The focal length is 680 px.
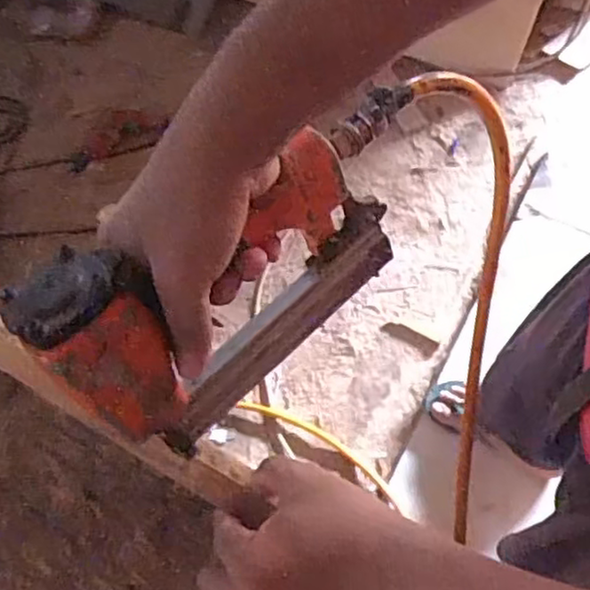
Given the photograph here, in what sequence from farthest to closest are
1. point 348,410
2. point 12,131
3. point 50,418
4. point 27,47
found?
1. point 348,410
2. point 12,131
3. point 27,47
4. point 50,418

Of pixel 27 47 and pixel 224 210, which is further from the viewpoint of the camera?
pixel 27 47

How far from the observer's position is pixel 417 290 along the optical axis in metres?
1.40

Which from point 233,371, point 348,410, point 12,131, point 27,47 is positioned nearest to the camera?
point 233,371

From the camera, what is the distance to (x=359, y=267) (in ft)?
1.53

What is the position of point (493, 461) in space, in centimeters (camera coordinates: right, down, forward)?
(37.4, 31.4, 128.6)

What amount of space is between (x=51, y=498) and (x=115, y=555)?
0.06m

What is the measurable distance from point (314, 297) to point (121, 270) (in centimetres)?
15.8

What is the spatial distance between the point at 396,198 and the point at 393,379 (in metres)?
0.41

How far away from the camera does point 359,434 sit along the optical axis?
1.26 metres

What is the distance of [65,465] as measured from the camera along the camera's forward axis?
49.1 centimetres

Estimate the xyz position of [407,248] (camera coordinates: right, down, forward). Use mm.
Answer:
(238, -99, 1441)

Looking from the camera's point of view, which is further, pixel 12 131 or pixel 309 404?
pixel 309 404

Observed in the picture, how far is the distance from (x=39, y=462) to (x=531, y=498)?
3.284 feet

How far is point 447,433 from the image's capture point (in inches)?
48.44

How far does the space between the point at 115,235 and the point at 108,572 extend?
0.25m

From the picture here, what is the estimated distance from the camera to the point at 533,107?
1510mm

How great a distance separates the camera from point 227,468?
19.02 inches

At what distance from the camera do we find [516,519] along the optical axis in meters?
1.23

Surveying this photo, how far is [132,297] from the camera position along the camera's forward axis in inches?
13.30

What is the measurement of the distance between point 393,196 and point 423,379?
41.5cm

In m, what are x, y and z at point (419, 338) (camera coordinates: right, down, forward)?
(0.247, 0.085, 1.344)

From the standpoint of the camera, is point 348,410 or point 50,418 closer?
point 50,418
